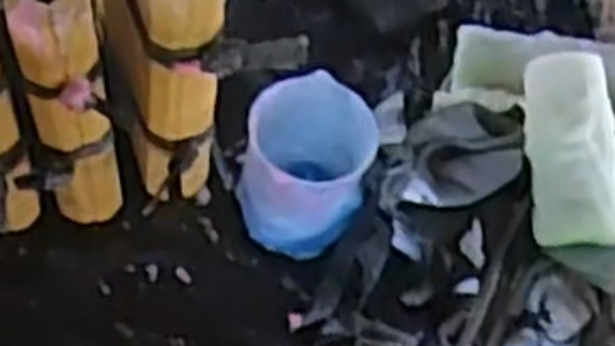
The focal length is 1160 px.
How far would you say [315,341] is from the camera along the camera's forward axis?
70.2 centimetres

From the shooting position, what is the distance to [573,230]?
2.258 ft

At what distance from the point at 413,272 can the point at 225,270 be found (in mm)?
116

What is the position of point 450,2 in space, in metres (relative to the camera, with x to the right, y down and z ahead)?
(0.101, -0.122, 0.834)

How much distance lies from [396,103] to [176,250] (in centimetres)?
18.2

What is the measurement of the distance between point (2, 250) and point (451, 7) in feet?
1.171

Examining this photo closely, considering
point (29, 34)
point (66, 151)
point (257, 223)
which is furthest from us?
point (257, 223)

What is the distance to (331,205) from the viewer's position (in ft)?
2.231

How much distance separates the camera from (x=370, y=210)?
2.335 ft

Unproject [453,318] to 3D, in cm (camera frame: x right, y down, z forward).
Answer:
(8.3, 8.3, 68.0)

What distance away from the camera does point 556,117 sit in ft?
2.269

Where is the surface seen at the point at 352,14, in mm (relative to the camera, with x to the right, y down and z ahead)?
(32, -113, 826)

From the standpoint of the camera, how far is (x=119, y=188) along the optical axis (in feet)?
2.418

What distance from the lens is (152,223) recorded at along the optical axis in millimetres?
728

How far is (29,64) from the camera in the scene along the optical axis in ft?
1.942

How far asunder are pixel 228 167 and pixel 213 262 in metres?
0.067

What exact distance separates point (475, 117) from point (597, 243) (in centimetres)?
10.5

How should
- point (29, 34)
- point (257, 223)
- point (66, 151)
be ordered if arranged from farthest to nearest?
1. point (257, 223)
2. point (66, 151)
3. point (29, 34)

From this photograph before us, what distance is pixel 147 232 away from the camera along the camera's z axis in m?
0.732

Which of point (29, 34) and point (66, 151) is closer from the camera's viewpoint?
point (29, 34)

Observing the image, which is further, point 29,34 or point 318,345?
point 318,345

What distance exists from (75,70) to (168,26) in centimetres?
5.4
